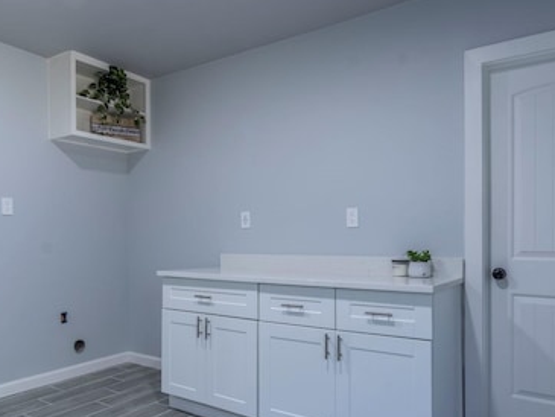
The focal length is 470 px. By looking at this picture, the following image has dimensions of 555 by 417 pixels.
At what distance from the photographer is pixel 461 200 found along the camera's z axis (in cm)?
251

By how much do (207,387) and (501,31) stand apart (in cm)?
243

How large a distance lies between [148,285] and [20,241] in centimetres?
105

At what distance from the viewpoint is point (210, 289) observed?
2.66 meters

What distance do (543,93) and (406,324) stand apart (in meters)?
1.34

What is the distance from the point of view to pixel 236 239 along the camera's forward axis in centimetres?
334

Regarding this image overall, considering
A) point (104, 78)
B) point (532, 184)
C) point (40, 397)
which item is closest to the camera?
point (532, 184)

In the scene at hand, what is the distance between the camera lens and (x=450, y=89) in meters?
2.59

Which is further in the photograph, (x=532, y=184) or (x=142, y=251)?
(x=142, y=251)

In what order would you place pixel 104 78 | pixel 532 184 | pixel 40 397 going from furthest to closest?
pixel 104 78, pixel 40 397, pixel 532 184

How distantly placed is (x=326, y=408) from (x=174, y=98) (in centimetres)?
262

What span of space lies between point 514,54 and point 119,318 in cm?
328

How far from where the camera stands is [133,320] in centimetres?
385

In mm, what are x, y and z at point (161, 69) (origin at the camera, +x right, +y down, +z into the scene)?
(-904, -1063, 3668)

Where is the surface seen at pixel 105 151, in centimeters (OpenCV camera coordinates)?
(-140, -45, 376)

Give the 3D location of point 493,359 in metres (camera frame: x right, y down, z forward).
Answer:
(1.11, 0.79, 2.44)

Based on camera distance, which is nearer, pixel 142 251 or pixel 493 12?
pixel 493 12

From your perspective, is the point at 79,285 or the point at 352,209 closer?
the point at 352,209

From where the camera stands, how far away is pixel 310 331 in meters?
2.28

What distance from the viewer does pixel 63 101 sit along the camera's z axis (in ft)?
10.8

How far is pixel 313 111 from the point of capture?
3032 mm

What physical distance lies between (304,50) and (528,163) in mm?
1484

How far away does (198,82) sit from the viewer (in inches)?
142
